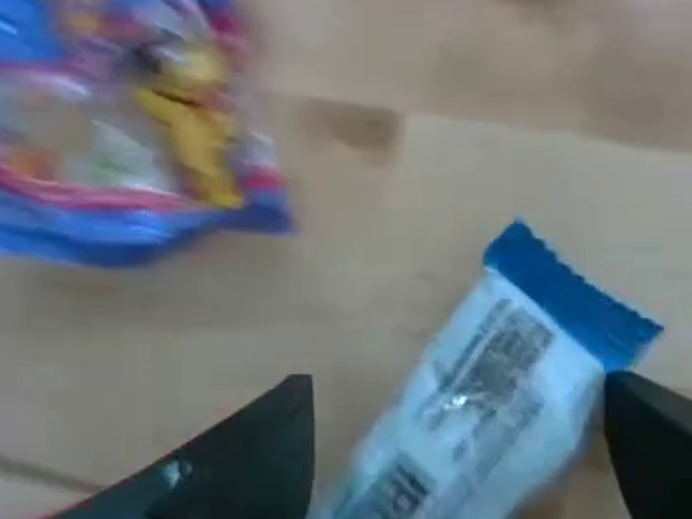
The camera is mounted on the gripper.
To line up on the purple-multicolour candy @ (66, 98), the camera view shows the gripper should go up.
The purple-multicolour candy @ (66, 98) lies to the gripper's left.
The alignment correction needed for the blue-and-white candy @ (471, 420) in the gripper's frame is 0.002 meters to the left and 0.001 meters down.
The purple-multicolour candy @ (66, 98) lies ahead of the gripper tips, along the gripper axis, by 0.032 meters.
